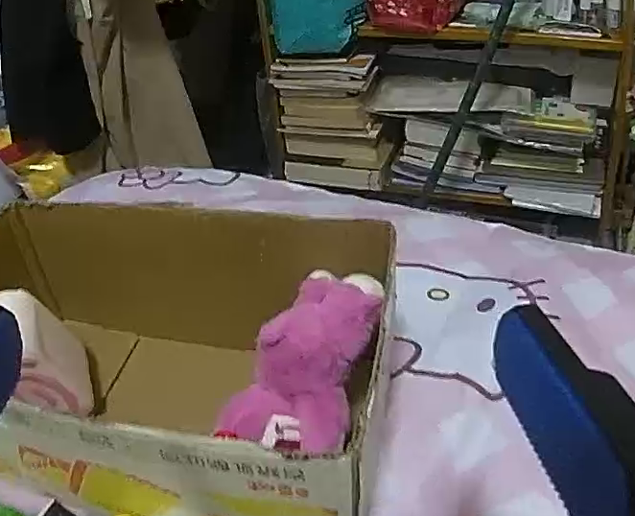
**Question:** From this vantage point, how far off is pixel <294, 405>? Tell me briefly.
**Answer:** Around 0.276m.

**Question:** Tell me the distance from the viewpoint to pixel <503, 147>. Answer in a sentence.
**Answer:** It's roughly 1.071m from the lens.

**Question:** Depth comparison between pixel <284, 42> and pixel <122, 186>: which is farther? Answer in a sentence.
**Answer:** The more distant is pixel <284, 42>.

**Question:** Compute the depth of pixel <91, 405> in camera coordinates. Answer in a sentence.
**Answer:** It's 0.332m away.

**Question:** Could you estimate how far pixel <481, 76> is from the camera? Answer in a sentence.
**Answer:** I'd estimate 0.861m.

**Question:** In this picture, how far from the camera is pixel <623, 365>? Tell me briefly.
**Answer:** 0.348m.

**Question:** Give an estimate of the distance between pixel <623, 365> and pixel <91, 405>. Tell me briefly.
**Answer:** Somewhere around 0.333m.

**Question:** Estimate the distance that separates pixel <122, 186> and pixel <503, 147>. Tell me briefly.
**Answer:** Straight line: 0.739m.

